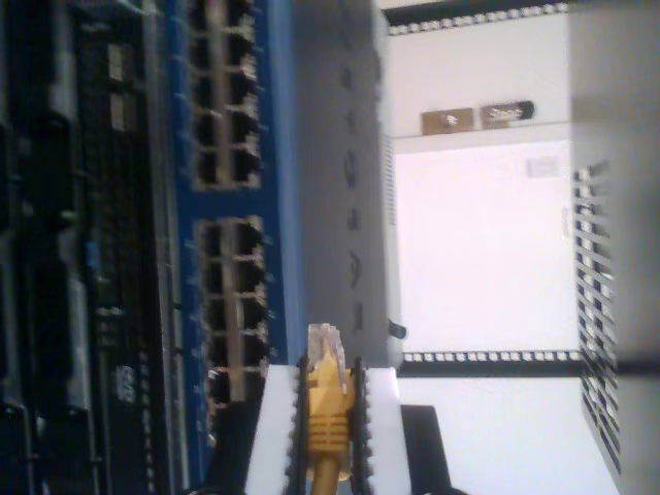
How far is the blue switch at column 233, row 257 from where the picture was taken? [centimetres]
It's roughly 24.1 centimetres from the lens.
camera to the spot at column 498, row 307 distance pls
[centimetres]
Maybe 210.3 centimetres.
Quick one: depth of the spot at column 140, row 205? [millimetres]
237 millimetres.
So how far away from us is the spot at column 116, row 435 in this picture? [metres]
0.241 metres, roughly.
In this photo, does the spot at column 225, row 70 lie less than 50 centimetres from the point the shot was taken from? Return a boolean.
true
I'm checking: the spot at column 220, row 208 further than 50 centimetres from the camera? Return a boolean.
false
